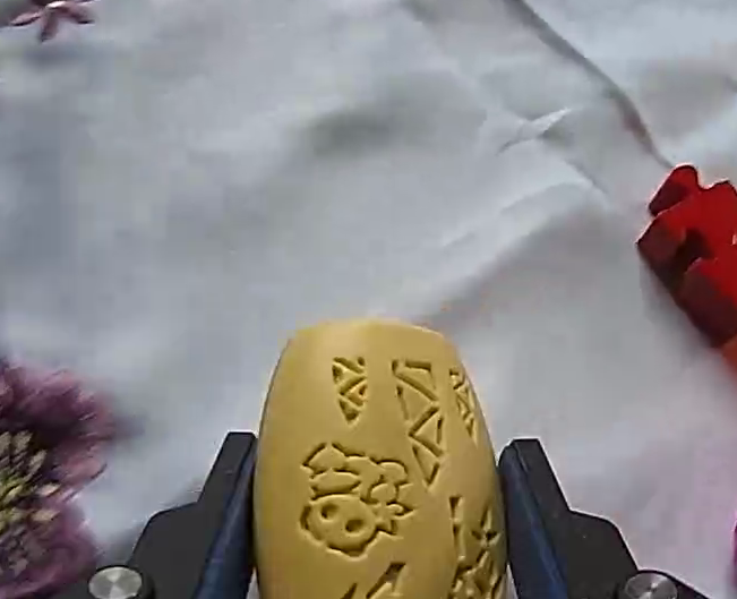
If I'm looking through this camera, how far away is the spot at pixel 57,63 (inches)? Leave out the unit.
6.9
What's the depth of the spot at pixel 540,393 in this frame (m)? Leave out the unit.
0.153
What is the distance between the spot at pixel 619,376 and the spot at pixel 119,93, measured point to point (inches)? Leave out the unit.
5.8
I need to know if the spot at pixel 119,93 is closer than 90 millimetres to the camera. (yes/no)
no
